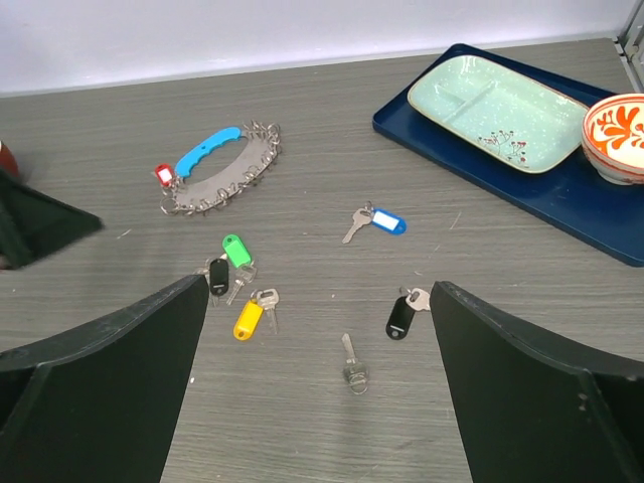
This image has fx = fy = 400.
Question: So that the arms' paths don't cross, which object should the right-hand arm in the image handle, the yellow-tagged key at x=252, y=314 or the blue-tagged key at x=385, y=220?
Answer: the blue-tagged key

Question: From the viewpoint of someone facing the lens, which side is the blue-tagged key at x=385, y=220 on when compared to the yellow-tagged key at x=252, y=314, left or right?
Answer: left

